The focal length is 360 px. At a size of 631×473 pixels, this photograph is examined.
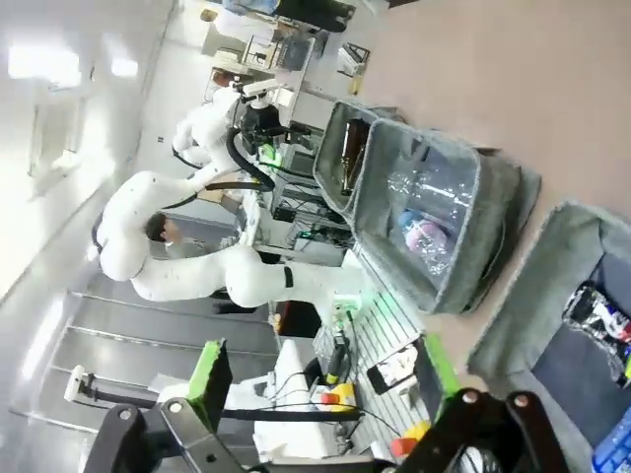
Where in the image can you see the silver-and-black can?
[596,310]

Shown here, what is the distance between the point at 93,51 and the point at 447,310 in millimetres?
3660

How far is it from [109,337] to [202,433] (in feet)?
13.150

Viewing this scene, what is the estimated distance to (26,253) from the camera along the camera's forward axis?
2296 millimetres

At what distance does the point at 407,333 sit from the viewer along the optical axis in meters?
0.800

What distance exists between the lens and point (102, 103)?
3.171 metres

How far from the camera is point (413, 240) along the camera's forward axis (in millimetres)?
534

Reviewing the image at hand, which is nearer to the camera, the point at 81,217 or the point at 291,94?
the point at 291,94

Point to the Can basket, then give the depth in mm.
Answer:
(552, 256), 315 mm

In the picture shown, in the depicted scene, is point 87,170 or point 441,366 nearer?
point 441,366

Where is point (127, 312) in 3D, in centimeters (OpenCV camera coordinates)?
(-211.5, 77.8, 357.1)

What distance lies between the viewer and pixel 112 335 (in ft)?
10.904

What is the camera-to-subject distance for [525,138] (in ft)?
1.328

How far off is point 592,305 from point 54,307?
13.291 ft

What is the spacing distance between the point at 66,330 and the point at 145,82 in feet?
11.446

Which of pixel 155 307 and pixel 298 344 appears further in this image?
pixel 155 307

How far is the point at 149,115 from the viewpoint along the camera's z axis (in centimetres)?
476.6

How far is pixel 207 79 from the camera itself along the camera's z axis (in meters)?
4.719

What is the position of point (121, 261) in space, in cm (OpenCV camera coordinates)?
(-50.1, 4.6, 82.6)
